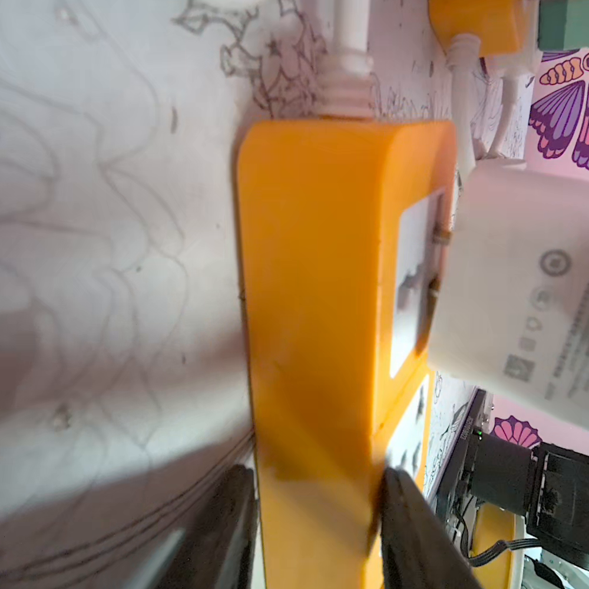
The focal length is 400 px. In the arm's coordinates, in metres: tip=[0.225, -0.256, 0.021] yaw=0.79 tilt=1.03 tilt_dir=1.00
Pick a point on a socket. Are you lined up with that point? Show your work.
Socket: at (310, 284)
Spot straight below the gripper: (319, 488)
Error right in the image ≈ -0.008 m
Error up in the image ≈ 0.051 m
Image right, in the arm's axes = (cos(yaw), sin(yaw)) = (cos(0.79), sin(0.79)) = (0.704, 0.710)
Image up, in the arm's axes = (-sin(yaw), cos(yaw)) = (-0.710, 0.704)
Move = error right · image right + error up · image up = -0.008 · (0.704, 0.710) + 0.051 · (-0.710, 0.704) = (-0.042, 0.030) m
New position = tip + move = (0.225, -0.256) + (-0.042, 0.030) = (0.183, -0.226) m
Distance to move = √((-0.042)² + 0.030²) = 0.052 m
Lined up (within 0.02 m)? 0.052 ≥ 0.02, so no
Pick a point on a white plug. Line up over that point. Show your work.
White plug: at (567, 298)
Spot straight below the gripper: (319, 488)
Error right in the image ≈ 0.017 m
Error up in the image ≈ 0.048 m
Image right, in the arm's axes = (cos(yaw), sin(yaw)) = (cos(0.79), sin(0.79)) = (0.704, 0.710)
Image up, in the arm's axes = (-sin(yaw), cos(yaw)) = (-0.710, 0.704)
Move = error right · image right + error up · image up = 0.017 · (0.704, 0.710) + 0.048 · (-0.710, 0.704) = (-0.022, 0.046) m
New position = tip + move = (0.225, -0.256) + (-0.022, 0.046) = (0.203, -0.210) m
Distance to move = √((-0.022)² + 0.046²) = 0.051 m
Lined up already (within 0.02 m)? 0.051 ≥ 0.02, so no
